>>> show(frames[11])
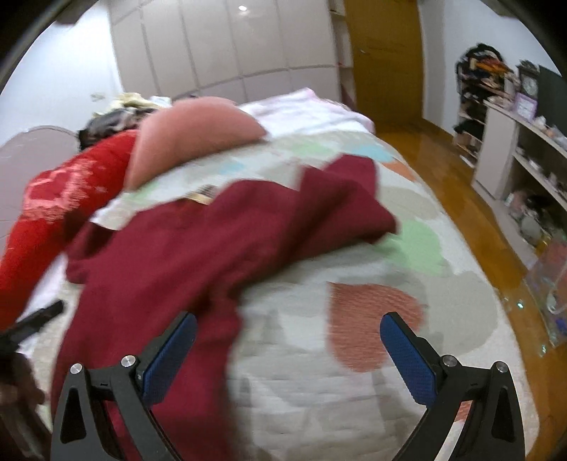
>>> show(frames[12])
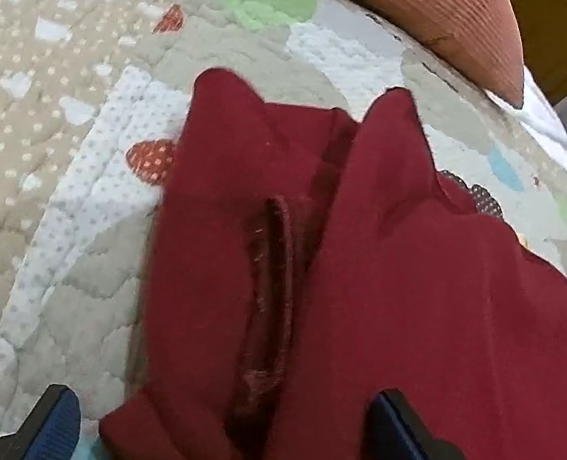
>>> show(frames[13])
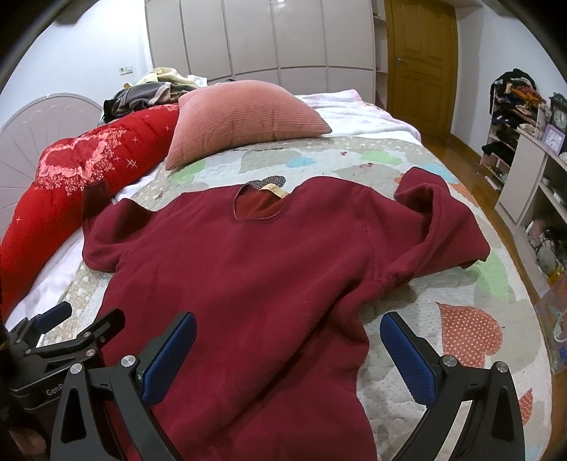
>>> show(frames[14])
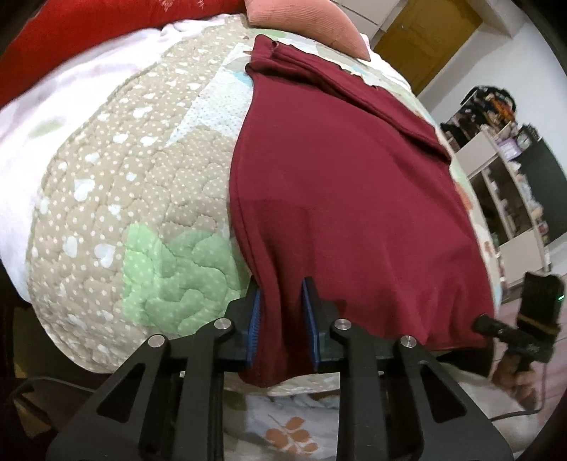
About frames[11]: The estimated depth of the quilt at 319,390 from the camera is 145 millimetres.
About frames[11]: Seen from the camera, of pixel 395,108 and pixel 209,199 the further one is pixel 395,108.
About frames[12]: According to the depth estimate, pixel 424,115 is 332 millimetres from the camera.
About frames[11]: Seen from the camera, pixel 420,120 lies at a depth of 2181 millimetres.
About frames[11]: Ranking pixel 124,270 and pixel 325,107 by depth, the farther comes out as pixel 325,107.
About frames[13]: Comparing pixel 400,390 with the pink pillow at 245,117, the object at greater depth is the pink pillow at 245,117.
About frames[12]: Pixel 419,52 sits 393 millimetres from the camera.
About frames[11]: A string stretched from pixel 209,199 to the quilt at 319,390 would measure 316 millimetres.
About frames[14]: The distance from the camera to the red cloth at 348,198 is 166 millimetres.
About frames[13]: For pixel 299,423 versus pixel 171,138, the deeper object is pixel 171,138.
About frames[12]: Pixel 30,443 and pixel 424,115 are 330 millimetres apart.
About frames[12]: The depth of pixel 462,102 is 403 millimetres.
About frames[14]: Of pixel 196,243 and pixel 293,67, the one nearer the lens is pixel 196,243.
